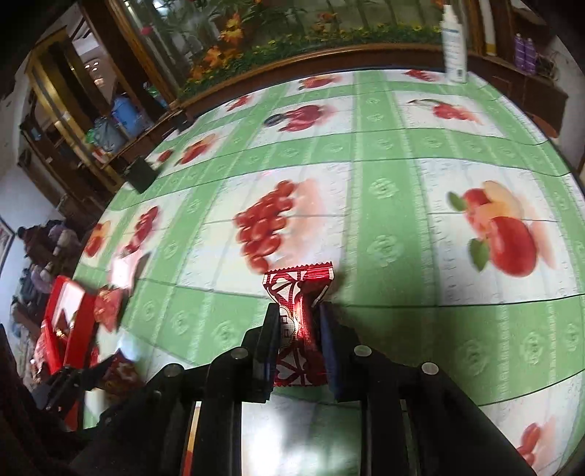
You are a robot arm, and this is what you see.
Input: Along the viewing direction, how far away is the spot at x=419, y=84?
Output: 268 mm
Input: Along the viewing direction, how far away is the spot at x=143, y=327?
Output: 168 mm
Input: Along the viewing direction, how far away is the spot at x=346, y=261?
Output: 143 mm
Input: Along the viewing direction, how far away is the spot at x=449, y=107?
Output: 210 mm
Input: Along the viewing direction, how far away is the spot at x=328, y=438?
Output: 88 mm
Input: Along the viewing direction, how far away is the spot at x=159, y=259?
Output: 210 mm
